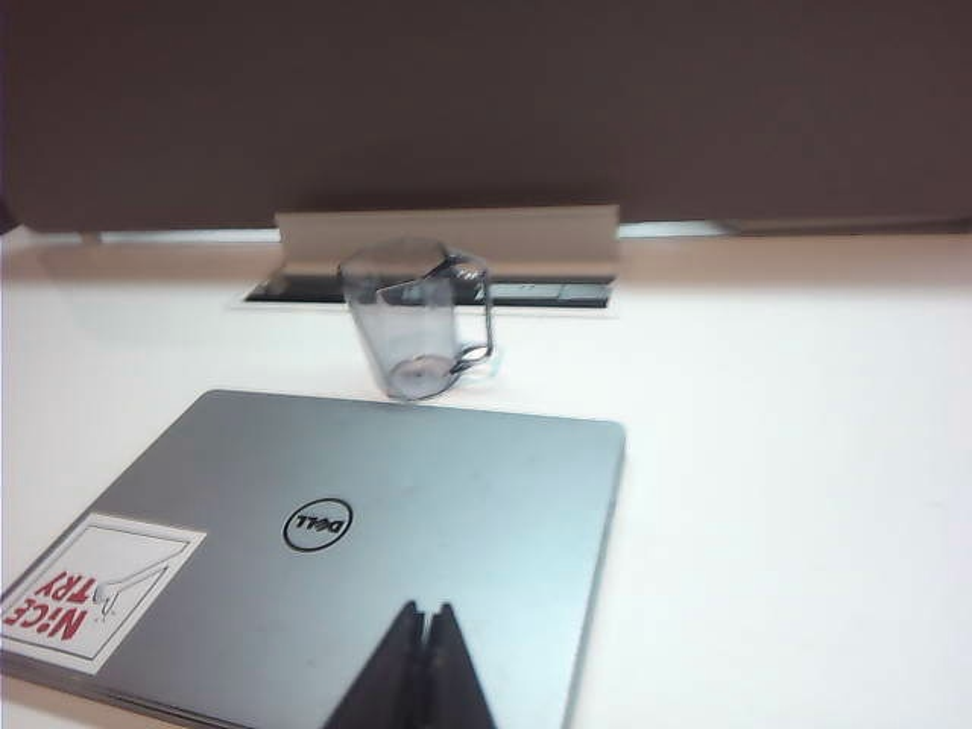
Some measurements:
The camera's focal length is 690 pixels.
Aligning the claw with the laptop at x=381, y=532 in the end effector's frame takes 59 mm to the left and 201 mm down.
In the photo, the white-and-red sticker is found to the left of the gripper.
